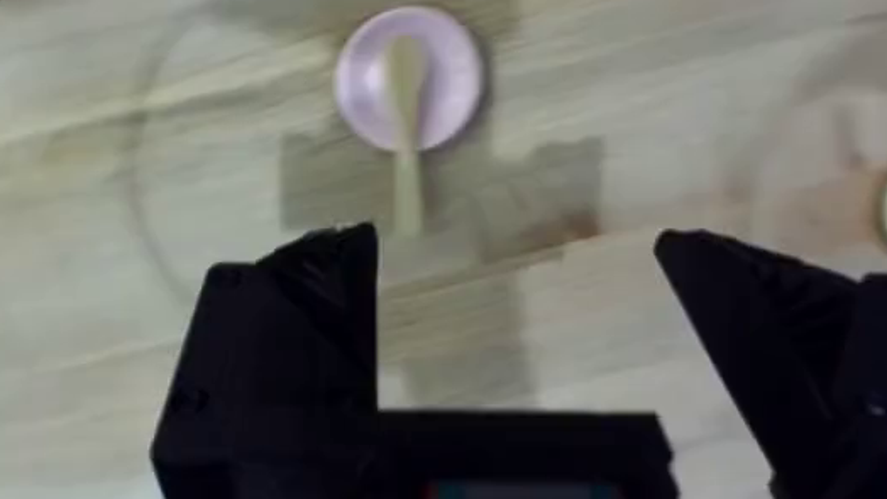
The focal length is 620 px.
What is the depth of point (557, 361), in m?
0.389
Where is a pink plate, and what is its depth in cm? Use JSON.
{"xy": [449, 93], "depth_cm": 34.9}
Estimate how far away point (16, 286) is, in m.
0.368
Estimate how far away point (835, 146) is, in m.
0.370
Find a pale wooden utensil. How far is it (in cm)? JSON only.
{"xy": [405, 56], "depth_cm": 34.4}
